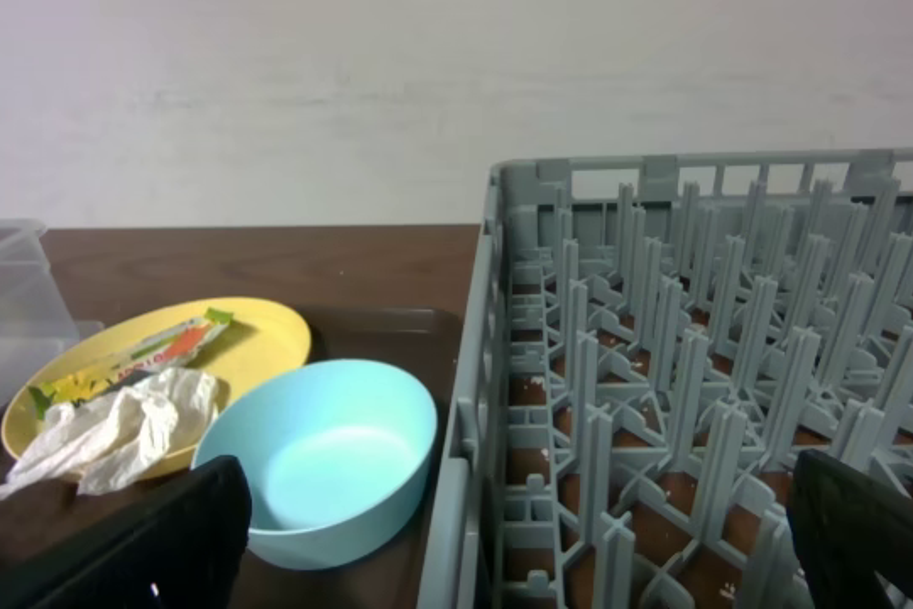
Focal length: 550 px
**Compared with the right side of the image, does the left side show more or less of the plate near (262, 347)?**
more

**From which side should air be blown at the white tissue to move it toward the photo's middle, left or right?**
left

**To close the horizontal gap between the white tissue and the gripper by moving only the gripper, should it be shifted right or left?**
left

